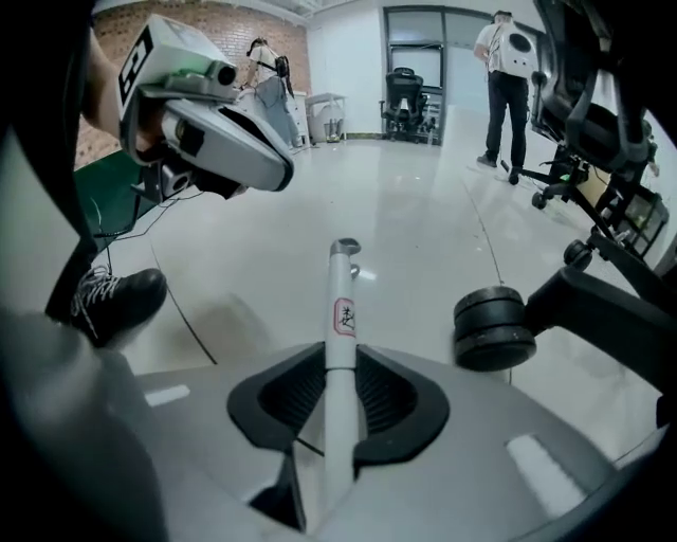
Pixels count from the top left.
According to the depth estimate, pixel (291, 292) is 0.178 m from the camera.
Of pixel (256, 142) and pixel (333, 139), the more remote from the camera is pixel (333, 139).
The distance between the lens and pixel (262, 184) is 0.101 m.
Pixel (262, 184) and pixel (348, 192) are 0.306 m apart.
